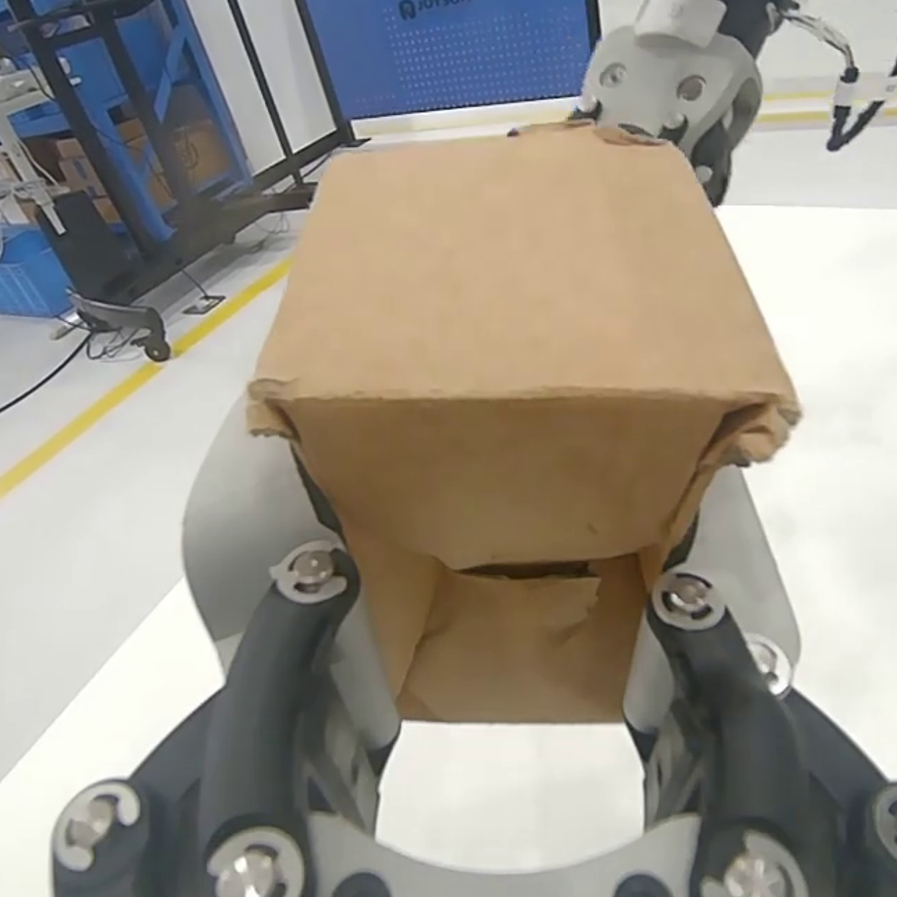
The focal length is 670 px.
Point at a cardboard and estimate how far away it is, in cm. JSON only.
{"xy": [517, 353], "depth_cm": 8.0}
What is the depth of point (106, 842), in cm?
6.6
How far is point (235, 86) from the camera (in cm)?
301.1
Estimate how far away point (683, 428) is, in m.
0.081
